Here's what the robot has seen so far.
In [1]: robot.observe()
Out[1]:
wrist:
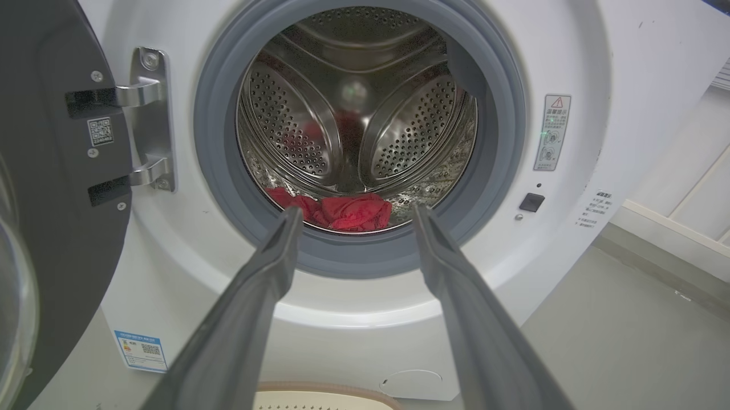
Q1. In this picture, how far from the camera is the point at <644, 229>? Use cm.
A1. 172.1cm.

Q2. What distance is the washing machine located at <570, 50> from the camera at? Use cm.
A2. 24.4cm.

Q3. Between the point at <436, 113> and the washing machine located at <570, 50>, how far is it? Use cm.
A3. 43.0cm.

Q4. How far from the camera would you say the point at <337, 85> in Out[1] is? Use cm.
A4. 61.3cm.

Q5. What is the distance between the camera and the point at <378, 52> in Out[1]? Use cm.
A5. 58.6cm.

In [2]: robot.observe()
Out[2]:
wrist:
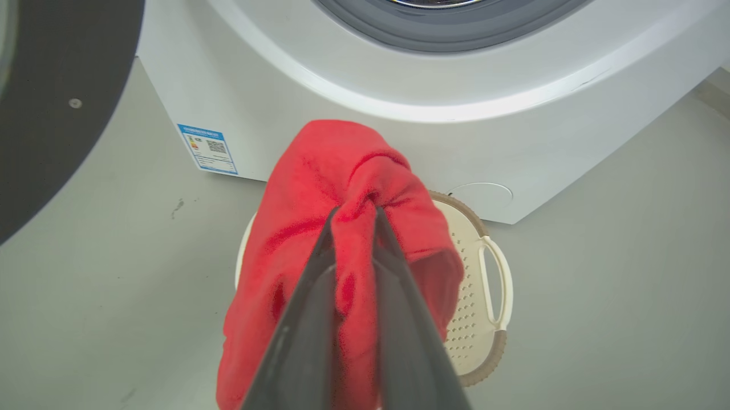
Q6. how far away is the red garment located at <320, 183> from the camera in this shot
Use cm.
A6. 11.9cm.

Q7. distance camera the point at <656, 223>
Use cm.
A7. 63.0cm.

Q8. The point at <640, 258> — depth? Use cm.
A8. 57.2cm.

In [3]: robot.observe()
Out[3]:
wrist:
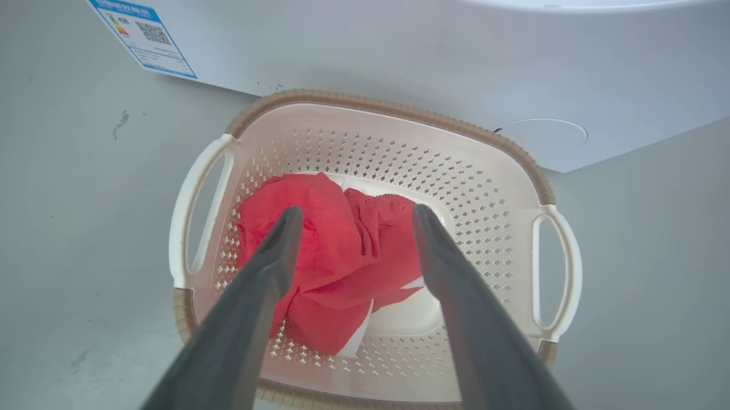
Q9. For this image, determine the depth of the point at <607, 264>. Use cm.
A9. 42.4cm.

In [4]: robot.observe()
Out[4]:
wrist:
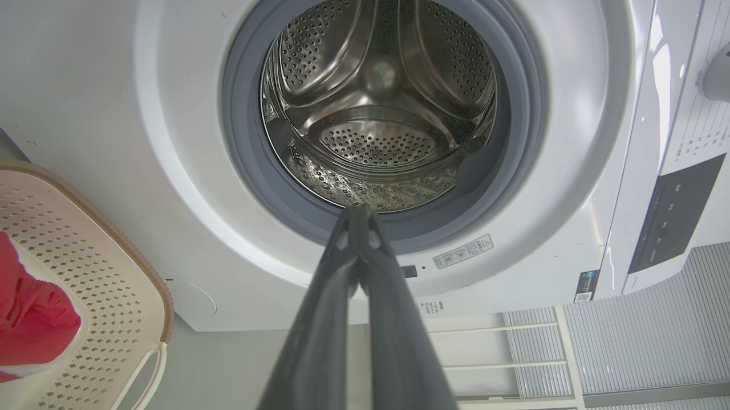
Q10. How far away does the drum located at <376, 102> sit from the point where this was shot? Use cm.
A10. 66.7cm.

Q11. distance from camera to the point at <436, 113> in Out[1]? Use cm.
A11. 66.9cm.

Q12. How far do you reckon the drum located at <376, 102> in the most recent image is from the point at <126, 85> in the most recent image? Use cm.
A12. 48.7cm.

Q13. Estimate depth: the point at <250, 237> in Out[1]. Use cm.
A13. 34.3cm.

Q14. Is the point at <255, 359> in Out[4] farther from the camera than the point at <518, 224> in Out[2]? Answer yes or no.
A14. Yes.

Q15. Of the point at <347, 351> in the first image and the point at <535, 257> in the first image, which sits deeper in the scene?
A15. The point at <347, 351> in the first image.

